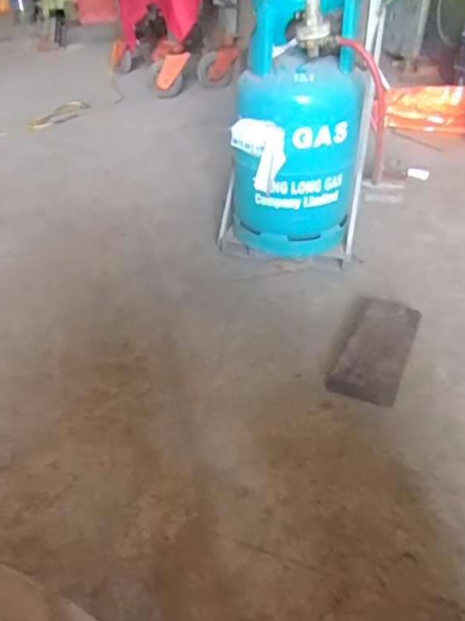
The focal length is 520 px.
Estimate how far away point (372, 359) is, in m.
1.030
